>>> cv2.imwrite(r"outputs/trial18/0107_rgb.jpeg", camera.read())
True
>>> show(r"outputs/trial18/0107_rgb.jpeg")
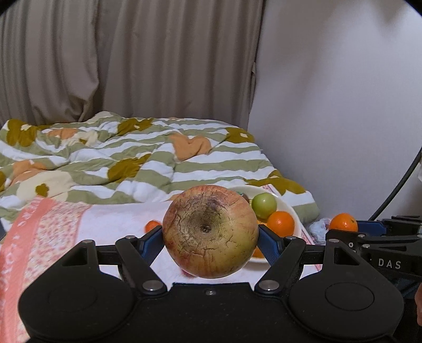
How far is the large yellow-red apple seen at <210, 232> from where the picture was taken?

120 mm

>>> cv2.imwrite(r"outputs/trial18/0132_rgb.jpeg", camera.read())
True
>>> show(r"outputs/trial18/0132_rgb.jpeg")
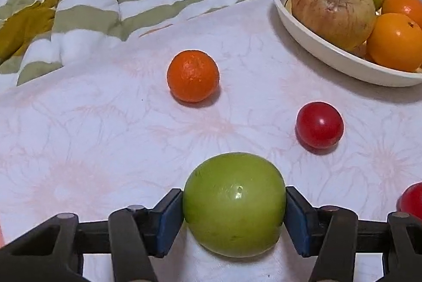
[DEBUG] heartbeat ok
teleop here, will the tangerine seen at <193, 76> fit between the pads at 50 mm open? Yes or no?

Yes

